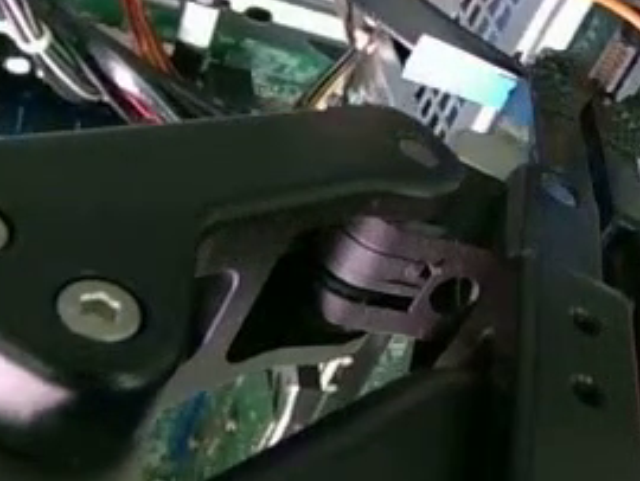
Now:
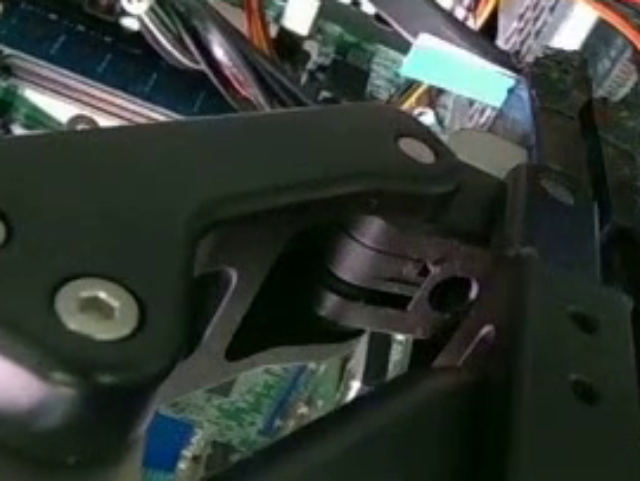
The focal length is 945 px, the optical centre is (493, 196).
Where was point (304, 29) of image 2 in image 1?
[205, 41]
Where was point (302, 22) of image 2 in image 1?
[201, 34]
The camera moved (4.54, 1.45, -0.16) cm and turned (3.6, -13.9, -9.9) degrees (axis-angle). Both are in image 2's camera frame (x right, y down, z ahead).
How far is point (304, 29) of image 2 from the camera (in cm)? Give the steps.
Same point in image 1: (205, 41)
Lens distortion: small
Corrected for the turn = (205, 41) rotated by (-3.6, 13.9, 9.9) degrees = (467, 81)
Disparity in x = 467 - 304 = 163 px
Pixels from centre = 467 - 493 = -26 px
Depth = (focal length * move right - pixels from centre * move ahead) / disparity = (945 * 4.54 - (-26) * (-0.16)) / 163 = (4290.3 - 4.16) / 163 = 4286.14 / 163 = 26.3 cm
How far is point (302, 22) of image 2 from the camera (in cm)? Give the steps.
Same point in image 1: (201, 34)
Lens distortion: small
Corrected for the turn = (201, 34) rotated by (-3.6, 13.9, 9.9) degrees = (465, 74)
Disparity in x = 465 - 302 = 163 px
Pixels from centre = 465 - 493 = -28 px
Depth = (focal length * move right - pixels from centre * move ahead) / disparity = (945 * 4.54 - (-28) * (-0.16)) / 163 = (4290.3 - 4.48) / 163 = 4285.82 / 163 = 26.3 cm
